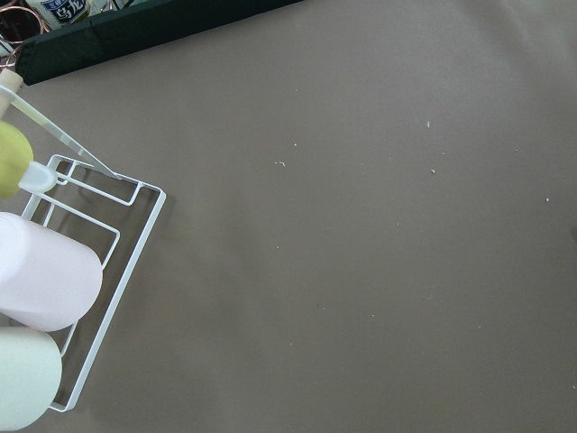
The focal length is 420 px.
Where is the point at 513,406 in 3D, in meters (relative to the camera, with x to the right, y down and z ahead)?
(0.205, 0.171, 0.381)

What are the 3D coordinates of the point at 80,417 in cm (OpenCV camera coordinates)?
(-19.7, 18.8, 39.6)

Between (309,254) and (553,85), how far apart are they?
1.094 ft

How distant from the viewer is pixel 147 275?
1.412ft

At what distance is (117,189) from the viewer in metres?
0.457

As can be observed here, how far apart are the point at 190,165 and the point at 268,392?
0.815ft

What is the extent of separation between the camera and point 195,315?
1.367ft

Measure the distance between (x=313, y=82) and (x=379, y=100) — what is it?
7.8 centimetres

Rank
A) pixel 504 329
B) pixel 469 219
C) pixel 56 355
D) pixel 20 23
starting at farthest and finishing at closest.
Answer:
pixel 20 23 > pixel 469 219 > pixel 504 329 > pixel 56 355

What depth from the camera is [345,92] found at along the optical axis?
477mm

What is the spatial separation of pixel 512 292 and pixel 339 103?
0.874 ft

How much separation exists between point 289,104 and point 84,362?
34.3 centimetres

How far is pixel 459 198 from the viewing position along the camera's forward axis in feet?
1.432

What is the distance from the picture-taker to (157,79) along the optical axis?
49.4 centimetres

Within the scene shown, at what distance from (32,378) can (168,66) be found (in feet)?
1.175

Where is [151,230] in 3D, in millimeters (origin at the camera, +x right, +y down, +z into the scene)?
(-146, 12, 443)

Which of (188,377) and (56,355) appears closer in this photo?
(56,355)

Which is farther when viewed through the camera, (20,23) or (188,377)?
(20,23)

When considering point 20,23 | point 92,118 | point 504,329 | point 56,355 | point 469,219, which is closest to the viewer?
point 56,355

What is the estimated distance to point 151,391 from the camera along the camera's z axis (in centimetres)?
39.9

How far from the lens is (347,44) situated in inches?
19.44

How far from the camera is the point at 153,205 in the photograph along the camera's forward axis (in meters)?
0.449

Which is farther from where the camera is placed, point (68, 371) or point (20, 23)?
point (20, 23)
